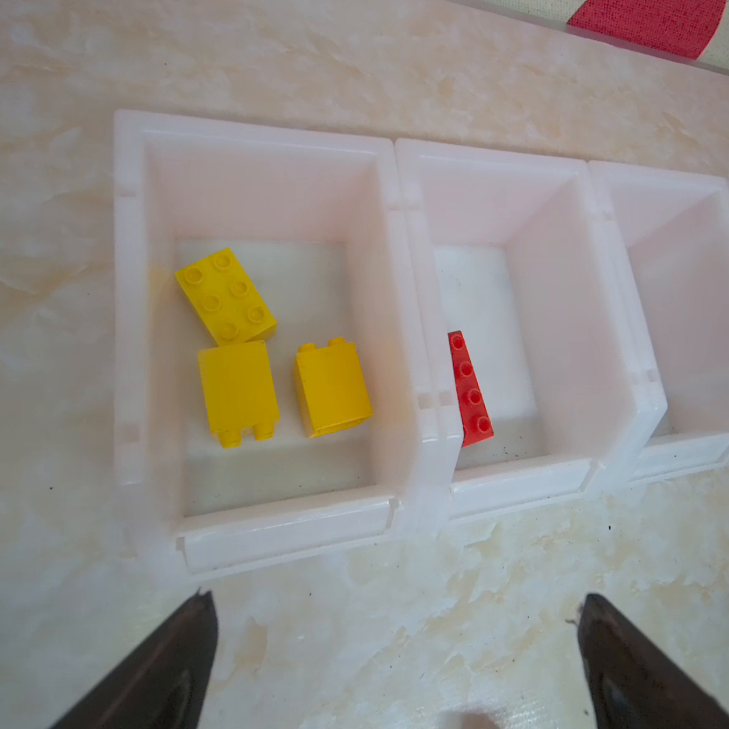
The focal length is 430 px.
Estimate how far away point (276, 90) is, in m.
0.29
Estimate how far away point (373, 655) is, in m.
0.23
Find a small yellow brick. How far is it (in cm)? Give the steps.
Position in the image: (235, 367)
Edges: (230, 346), (246, 429)
Size in pixels = √((246 - 230)² + (429 - 346)²) = 85 px
Physical size ≈ 3.9 cm
Distance = focal length · physical size / size in pixels = 430 · 3.9 / 85 = 19.7 cm
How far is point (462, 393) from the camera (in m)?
0.25
